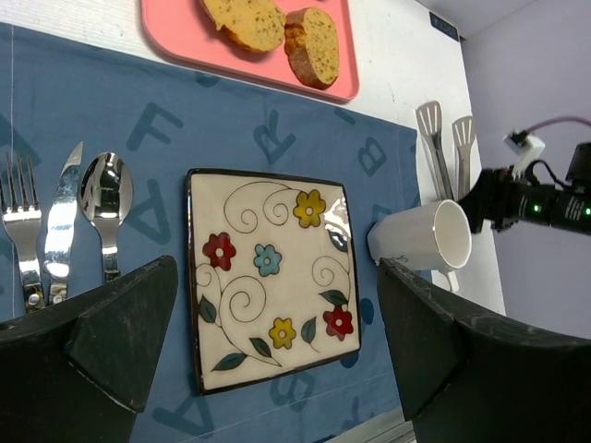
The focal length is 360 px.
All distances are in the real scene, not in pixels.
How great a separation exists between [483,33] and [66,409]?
1.007 metres

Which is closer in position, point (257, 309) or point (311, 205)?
point (257, 309)

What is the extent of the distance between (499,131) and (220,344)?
0.762 metres

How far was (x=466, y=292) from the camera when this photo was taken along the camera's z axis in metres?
0.649

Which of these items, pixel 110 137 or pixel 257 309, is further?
pixel 257 309

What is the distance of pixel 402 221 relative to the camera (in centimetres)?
45.3

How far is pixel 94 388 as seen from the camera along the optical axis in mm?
86

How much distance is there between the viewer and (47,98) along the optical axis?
0.976 ft

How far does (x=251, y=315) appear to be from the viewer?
37.1 cm

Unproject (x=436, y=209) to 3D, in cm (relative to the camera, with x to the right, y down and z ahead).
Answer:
(17.2, -1.9, 42.1)

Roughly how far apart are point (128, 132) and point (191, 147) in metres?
0.061

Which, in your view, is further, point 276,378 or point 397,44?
point 397,44

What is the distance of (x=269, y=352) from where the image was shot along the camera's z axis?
37.3 centimetres

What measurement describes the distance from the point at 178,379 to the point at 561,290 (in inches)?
28.82

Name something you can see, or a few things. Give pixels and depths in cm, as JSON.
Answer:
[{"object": "empty square floral plate", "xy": [277, 221], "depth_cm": 40.8}, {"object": "slices", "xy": [314, 41], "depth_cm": 46.7}, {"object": "fork", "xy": [20, 231], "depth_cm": 27.2}, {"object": "white mug", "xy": [416, 240], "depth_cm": 42.9}]

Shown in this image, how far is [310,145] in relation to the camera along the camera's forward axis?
46.5cm

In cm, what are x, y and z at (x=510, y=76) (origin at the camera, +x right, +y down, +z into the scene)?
(47.7, -32.1, 77.2)

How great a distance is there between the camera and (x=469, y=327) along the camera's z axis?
0.255 ft
